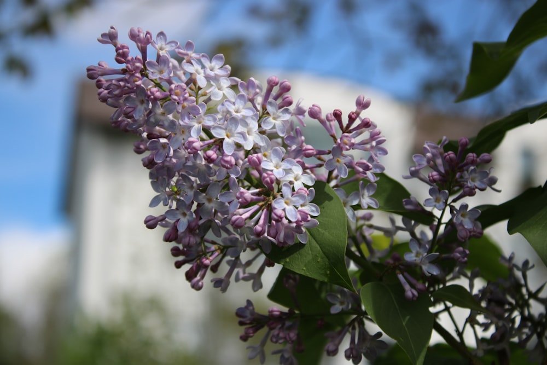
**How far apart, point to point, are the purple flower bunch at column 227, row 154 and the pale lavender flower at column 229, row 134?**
Approx. 10 mm.

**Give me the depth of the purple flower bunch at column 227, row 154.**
Approx. 382 mm.

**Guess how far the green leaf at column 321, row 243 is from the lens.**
Approx. 386 mm.

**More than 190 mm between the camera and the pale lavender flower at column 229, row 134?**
Yep.

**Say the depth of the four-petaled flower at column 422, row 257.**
Approx. 403 mm.

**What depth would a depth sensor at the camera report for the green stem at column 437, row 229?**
Approx. 419 mm.

